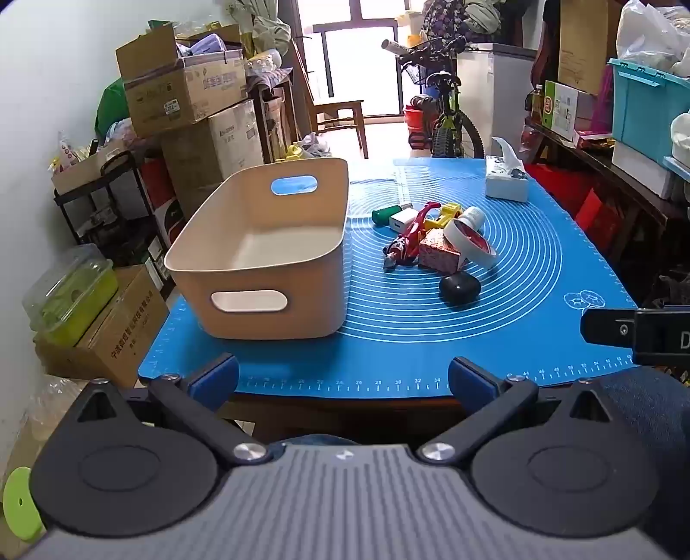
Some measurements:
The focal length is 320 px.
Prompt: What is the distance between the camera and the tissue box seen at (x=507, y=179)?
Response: 545 millimetres

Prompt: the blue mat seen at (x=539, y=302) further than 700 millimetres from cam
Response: nope

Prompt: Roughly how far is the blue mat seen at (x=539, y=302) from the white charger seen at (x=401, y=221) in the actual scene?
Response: 245 millimetres

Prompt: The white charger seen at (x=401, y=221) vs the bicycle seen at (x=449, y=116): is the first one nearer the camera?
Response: yep

